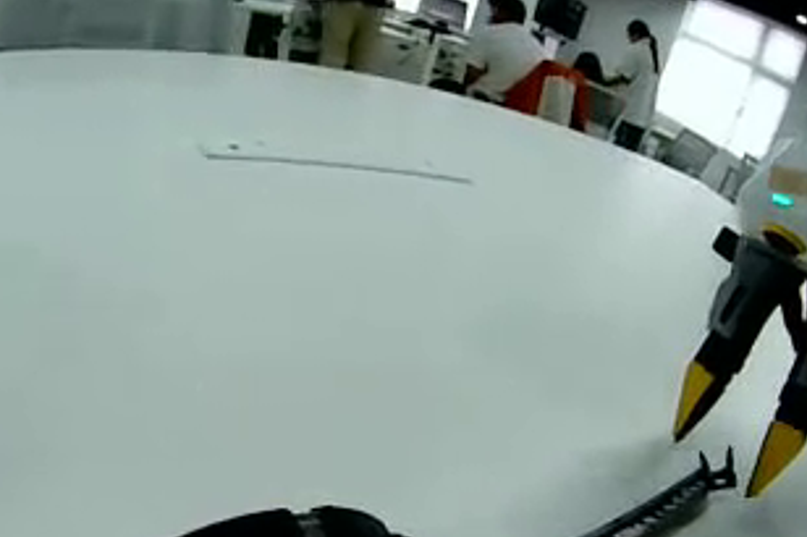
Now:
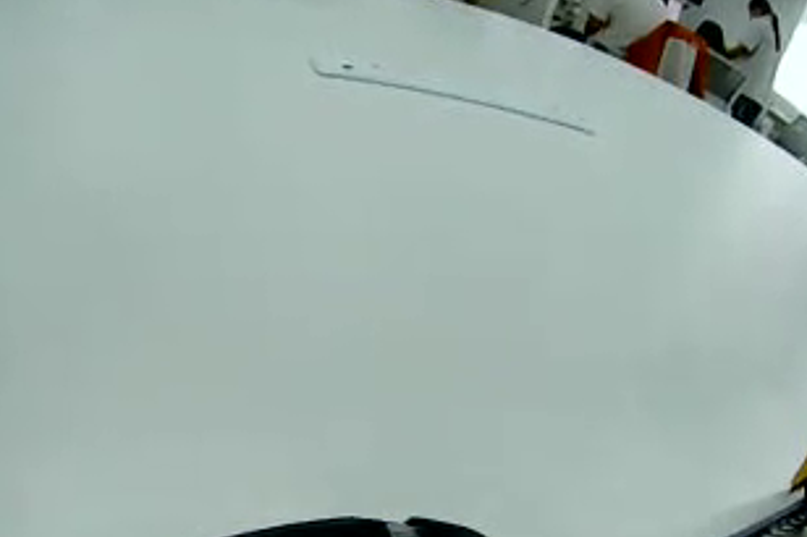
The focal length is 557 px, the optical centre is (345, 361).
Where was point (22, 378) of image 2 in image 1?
out of view
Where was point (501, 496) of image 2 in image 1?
[417, 504]
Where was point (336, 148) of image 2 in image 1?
[231, 222]
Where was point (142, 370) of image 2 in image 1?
[78, 437]
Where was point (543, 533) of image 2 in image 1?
[458, 536]
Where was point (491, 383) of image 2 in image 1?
[392, 415]
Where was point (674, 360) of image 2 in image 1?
[564, 372]
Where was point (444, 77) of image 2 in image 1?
[327, 144]
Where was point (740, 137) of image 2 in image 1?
[620, 160]
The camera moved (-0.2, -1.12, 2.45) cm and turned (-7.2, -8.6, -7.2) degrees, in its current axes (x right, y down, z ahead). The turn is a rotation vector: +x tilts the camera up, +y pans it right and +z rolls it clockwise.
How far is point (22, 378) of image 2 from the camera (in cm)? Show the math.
In image 1: out of view, so can't triangulate
Depth by eye ≈ 17.9 cm
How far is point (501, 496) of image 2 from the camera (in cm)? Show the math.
In image 1: (417, 504)
Lens distortion: too large to triangulate
Depth by eye ≈ 18.8 cm
